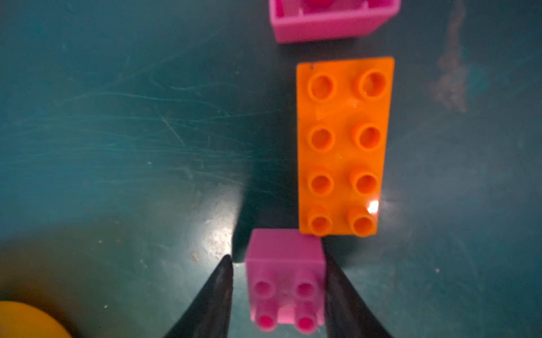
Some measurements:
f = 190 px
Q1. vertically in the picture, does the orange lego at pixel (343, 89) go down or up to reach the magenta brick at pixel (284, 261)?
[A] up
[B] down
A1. B

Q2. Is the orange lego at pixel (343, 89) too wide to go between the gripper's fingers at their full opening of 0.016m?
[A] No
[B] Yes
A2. B

